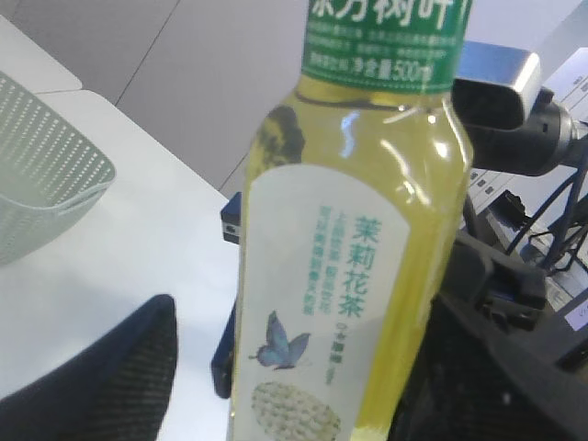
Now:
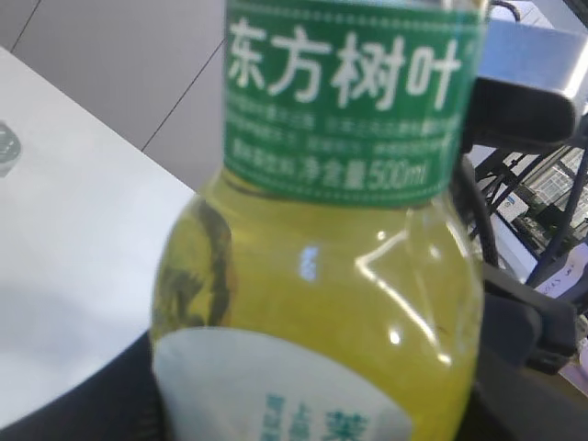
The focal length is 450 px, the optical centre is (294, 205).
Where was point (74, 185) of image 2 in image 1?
[157, 210]
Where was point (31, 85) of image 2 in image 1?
[128, 129]
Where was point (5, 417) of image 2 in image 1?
hidden
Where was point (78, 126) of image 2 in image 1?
[163, 162]
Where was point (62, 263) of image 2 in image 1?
[142, 271]
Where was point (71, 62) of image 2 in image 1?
[162, 113]
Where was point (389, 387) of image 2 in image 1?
moved
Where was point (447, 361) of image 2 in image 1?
moved
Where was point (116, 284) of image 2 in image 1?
[184, 294]
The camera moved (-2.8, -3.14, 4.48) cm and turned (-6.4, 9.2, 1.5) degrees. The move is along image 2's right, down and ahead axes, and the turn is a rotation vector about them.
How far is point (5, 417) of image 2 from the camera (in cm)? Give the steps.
Same point in image 1: hidden, so can't triangulate
Estimated depth ≈ 31.3 cm
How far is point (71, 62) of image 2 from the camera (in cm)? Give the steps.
Same point in image 1: (162, 113)
Lens distortion: small
With the camera's turn undone = (162, 113) rotated by (6.4, -9.2, -1.5) degrees = (70, 56)
Parallax in y = 56 - 62 = -6 px, too small to triangulate
Estimated depth ≈ 110.0 cm
